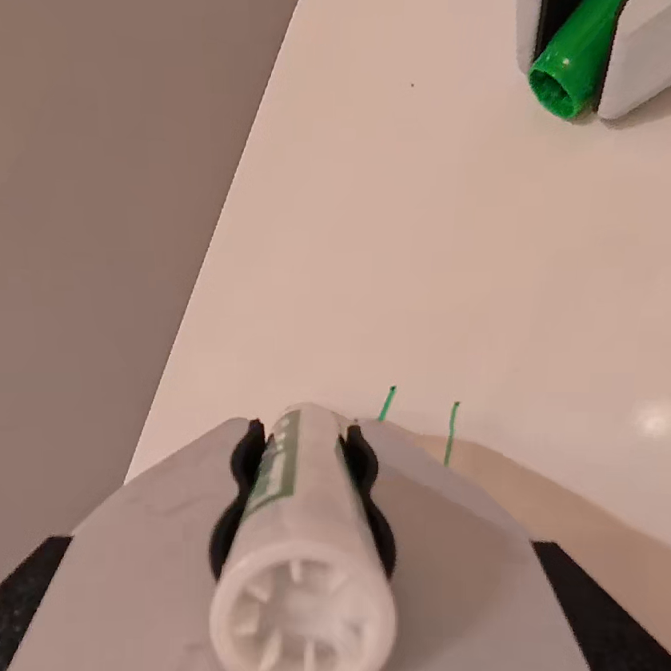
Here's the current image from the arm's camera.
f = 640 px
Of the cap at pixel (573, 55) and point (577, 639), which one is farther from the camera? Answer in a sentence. My answer is the cap at pixel (573, 55).
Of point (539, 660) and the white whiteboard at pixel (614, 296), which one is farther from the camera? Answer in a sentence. My answer is the white whiteboard at pixel (614, 296).
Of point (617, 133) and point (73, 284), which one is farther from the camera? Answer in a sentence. My answer is point (73, 284).
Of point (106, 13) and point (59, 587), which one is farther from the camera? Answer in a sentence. My answer is point (106, 13).
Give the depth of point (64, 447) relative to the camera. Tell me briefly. 8.1 inches, roughly.
